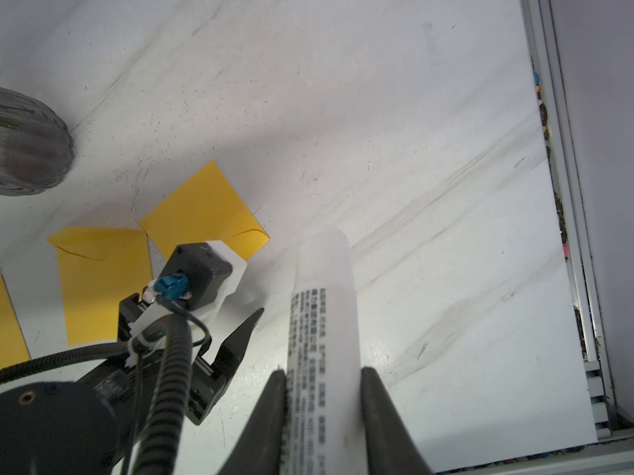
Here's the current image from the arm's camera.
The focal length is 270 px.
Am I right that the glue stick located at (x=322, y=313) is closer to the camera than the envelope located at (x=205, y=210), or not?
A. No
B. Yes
B. Yes
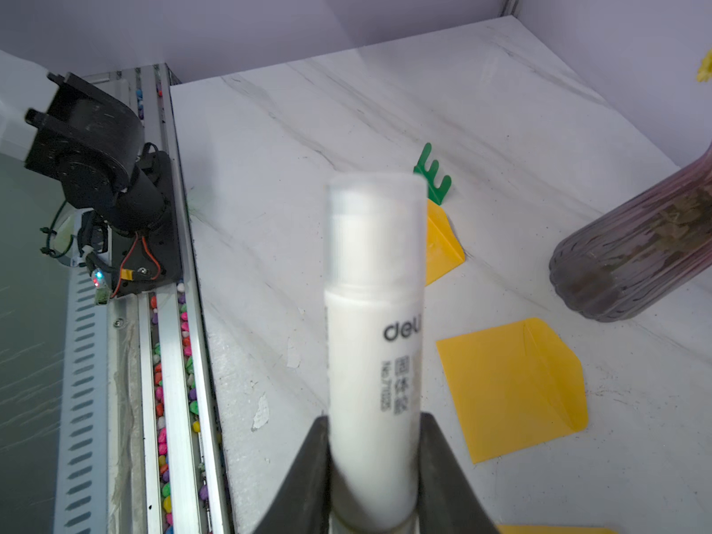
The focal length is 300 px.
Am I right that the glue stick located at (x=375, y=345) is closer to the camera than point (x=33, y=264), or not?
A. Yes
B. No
A. Yes
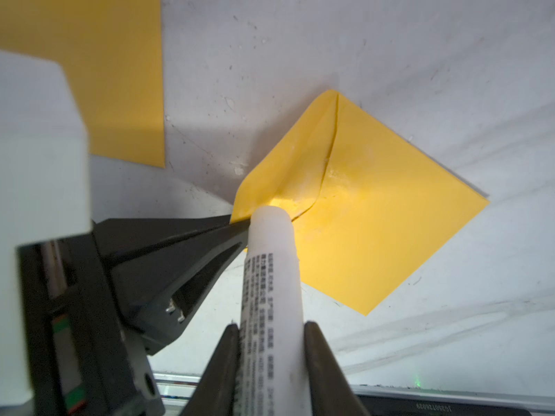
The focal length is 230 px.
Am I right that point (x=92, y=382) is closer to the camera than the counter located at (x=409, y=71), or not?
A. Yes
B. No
A. Yes
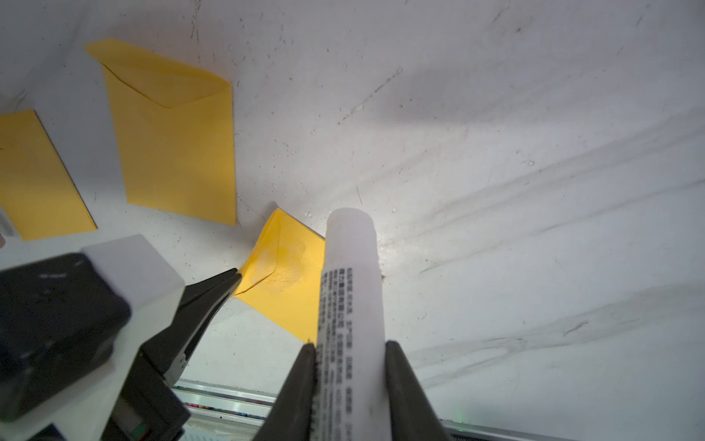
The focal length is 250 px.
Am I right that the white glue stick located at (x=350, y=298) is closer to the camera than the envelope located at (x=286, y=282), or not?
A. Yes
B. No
A. Yes
